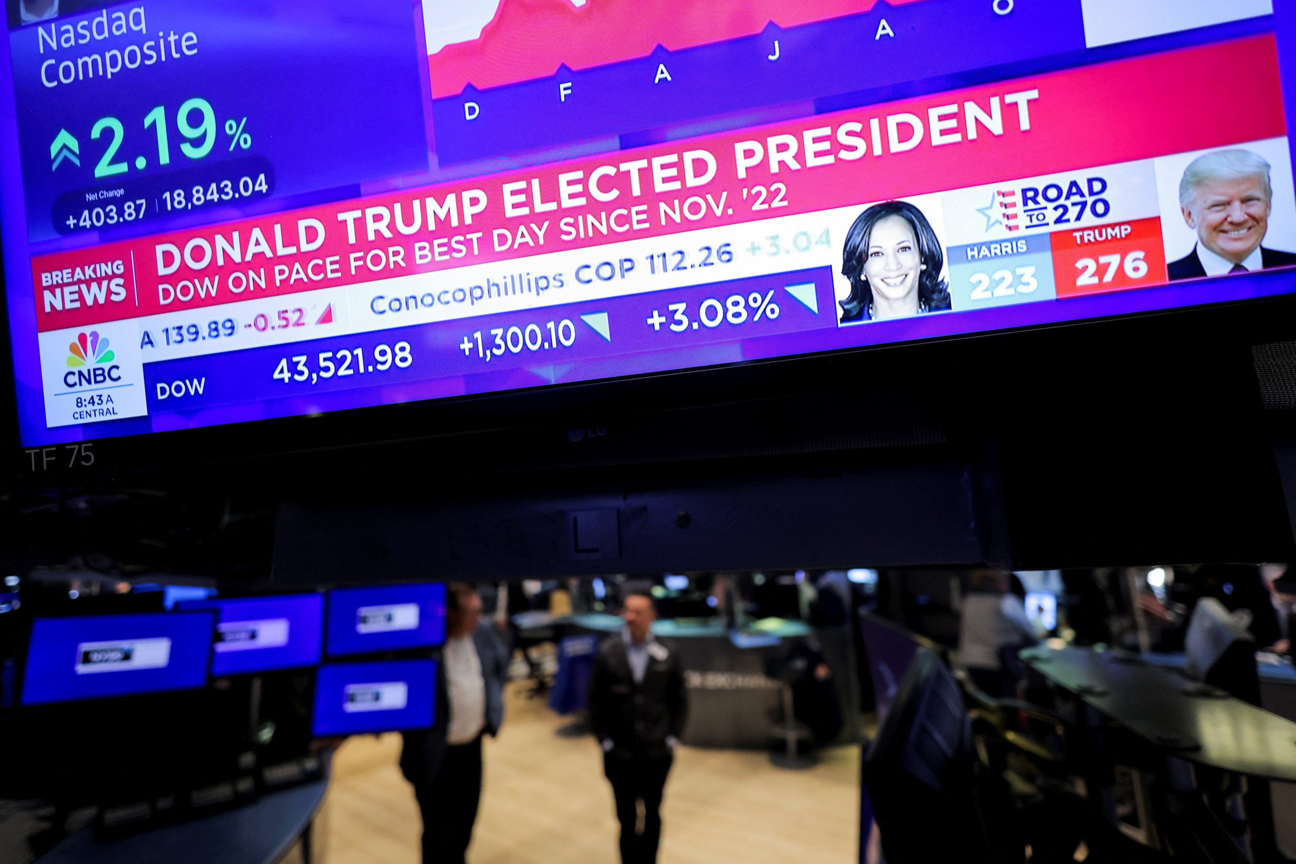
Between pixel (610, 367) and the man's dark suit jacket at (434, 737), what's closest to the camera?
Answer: Pixel (610, 367)
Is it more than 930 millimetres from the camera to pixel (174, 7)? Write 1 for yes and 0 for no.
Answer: 1
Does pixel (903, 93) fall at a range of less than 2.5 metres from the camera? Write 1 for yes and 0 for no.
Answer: 1
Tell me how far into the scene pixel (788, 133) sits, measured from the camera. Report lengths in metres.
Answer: Approximately 1.174 metres
